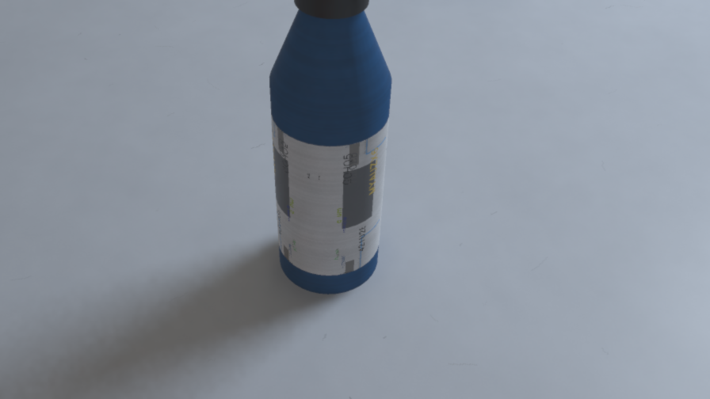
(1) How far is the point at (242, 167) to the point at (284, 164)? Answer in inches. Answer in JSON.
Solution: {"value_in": 4.9}
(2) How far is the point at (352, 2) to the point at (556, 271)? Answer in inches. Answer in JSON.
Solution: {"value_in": 7.7}
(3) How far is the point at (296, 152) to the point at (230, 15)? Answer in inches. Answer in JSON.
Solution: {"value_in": 11.8}
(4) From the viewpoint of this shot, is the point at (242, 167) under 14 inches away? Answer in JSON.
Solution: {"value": false}
